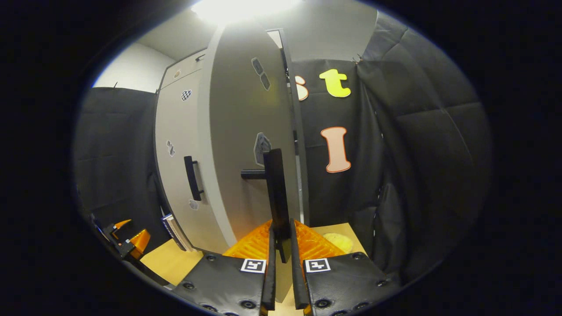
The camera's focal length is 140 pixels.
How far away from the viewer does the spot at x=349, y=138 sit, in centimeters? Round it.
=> 30
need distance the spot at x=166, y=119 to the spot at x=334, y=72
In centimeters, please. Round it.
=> 37
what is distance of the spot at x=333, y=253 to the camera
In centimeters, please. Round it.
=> 7
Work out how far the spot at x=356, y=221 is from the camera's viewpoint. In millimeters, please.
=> 320
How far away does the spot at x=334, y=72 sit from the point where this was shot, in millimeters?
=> 270
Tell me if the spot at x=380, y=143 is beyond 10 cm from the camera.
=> yes
